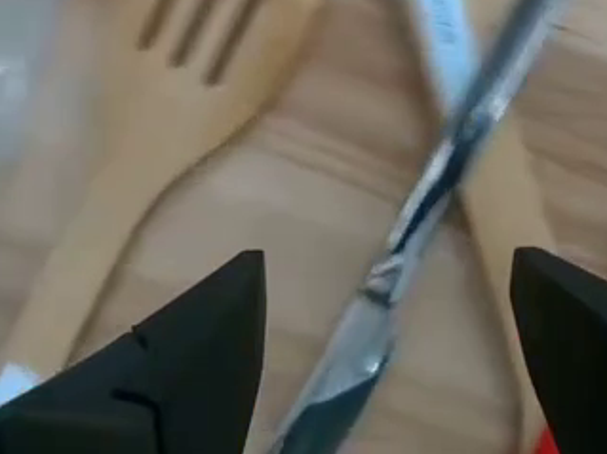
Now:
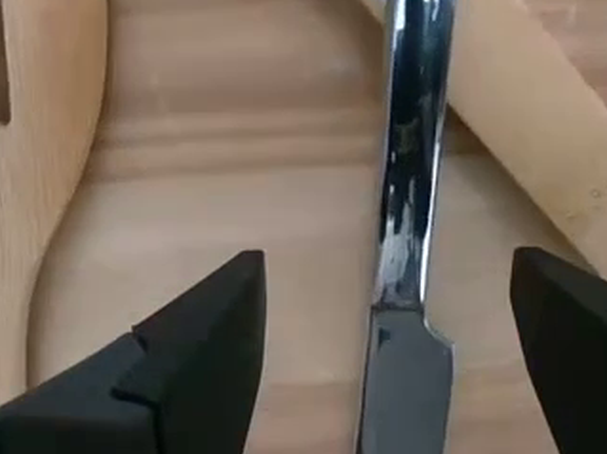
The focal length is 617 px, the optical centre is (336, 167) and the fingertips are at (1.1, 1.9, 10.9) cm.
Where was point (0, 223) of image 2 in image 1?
[176, 139]
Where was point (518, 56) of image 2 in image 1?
[510, 179]
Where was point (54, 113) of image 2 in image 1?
[240, 94]
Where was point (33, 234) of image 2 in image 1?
[192, 154]
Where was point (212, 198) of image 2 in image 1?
[296, 181]
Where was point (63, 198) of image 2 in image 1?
[216, 143]
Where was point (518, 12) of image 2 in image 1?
[520, 155]
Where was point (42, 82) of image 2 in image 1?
[245, 75]
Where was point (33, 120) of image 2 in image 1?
[226, 92]
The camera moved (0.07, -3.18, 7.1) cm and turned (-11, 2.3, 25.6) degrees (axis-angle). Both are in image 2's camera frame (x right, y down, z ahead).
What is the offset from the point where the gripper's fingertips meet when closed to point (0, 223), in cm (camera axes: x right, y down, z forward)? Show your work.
Same point in image 1: (176, 139)
Lens distortion: small
Corrected for the turn = (176, 139) rotated by (11, -2.3, -25.6) degrees = (124, 101)
Parallax in x = 124 - 0 = 124 px
Pixels from centre = 124 - 336 = -212 px
Depth = (focal length · move right - pixels from centre · move ahead) / parallax = (617 · 0.07 - (-212) · 7.1) / 124 = (43.19 - (-1505.2)) / 124 = 1548.39 / 124 = 12.5 cm
Right of the camera = (x - centre x) · depth / focal length = (0 - 336) · 12.5 / 617 = -6.8 cm
Down from the camera = (y - centre y) · depth / focal length = (223 - 167) · 12.5 / 617 = 1.1 cm
Offset = (right, down, depth) - fingertips = (-6.8, 1.1, 12.5) - (1.1, 1.9, 10.9) = (-7.9, -0.8, 1.6) cm
Between the fingers? no
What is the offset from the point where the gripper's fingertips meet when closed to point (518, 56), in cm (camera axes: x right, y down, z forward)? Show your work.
Same point in image 1: (510, 179)
Lens distortion: small
Corrected for the turn = (510, 179) rotated by (11, -2.3, -25.6) degrees = (450, -9)
Parallax in x = 450 - 518 = -68 px
Pixels from centre = 450 - 336 = 114 px
Depth = (focal length · move right - pixels from centre · move ahead) / parallax = (617 · 0.07 - 114 · 7.1) / (-68) = (43.19 - 809.4) / (-68) = -766.21 / (-68) = 11.3 cm
Right of the camera = (x - centre x) · depth / focal length = (518 - 336) · 11.3 / 617 = 3.3 cm
Down from the camera = (y - centre y) · depth / focal length = (56 - 167) · 11.3 / 617 = -2.0 cm
Offset = (right, down, depth) - fingertips = (3.3, -2.0, 11.3) - (1.1, 1.9, 10.9) = (2.2, -3.9, 0.4) cm
Between the fingers? no
